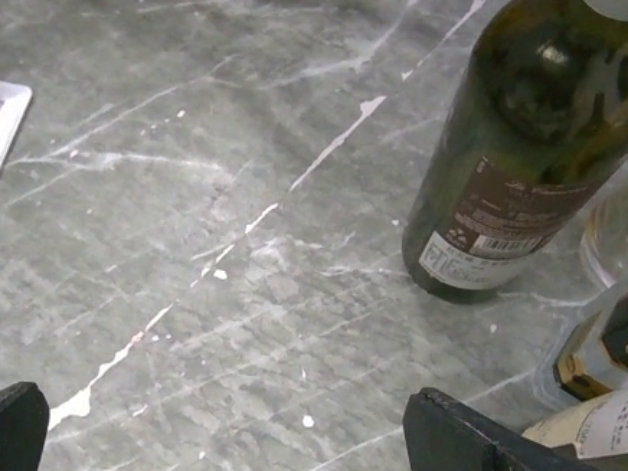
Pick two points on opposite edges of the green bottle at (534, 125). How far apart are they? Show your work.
Physical size ~ 6.9 cm
Endpoints: (456, 96), (624, 160)
Apparent size = sqrt((624 - 456)**2 + (160 - 96)**2) = 180 px
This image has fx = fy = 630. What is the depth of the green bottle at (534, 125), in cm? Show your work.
Depth = focal length * physical size / apparent size = 630 * 6.9 / 180 = 24.1 cm
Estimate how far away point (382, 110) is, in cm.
44.4
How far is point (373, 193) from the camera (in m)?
0.426
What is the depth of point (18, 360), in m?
0.411
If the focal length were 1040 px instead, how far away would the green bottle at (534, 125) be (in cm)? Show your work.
Depth = focal length * physical size / apparent size = 1040 * 6.9 / 180 = 39.9 cm
